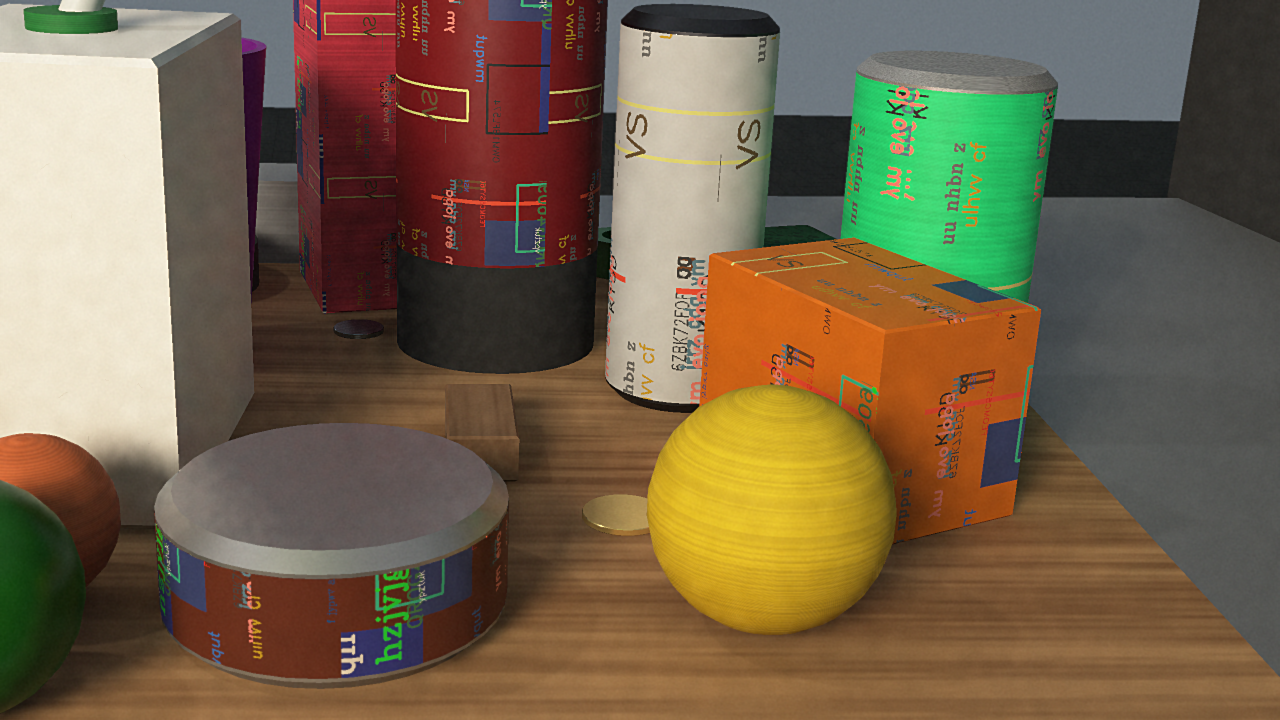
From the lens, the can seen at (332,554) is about 336 mm away.
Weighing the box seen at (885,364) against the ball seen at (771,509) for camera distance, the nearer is the ball.
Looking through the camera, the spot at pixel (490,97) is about 521 mm away.
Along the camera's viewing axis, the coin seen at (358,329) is 589 mm out.
